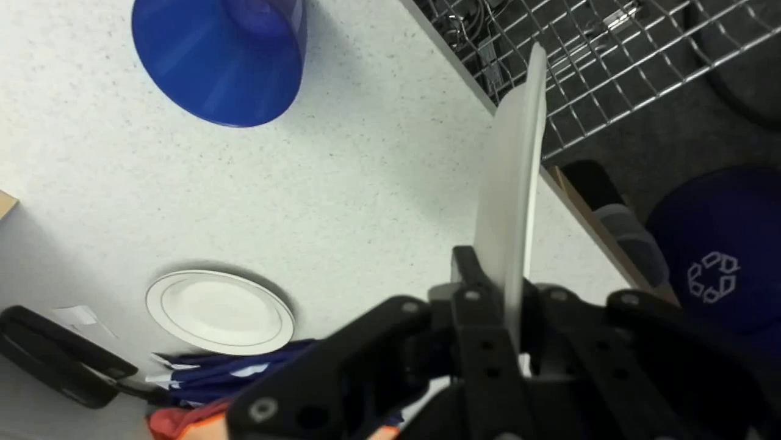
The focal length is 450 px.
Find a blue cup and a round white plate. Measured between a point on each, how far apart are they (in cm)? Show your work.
Blue cup: at (221, 47), depth ≈ 26.2 cm
Round white plate: at (221, 312), depth ≈ 50.5 cm
Difference in the image plane ≈ 22.4 cm
Depth difference = 50.5 - 26.2 = 24.3 cm
Distance = √(difference in the image plane² + depth difference²) = √(22.4² + 24.3²) = 33.0 cm
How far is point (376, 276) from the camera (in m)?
0.453
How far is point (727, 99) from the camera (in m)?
1.258
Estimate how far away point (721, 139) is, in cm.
135.3
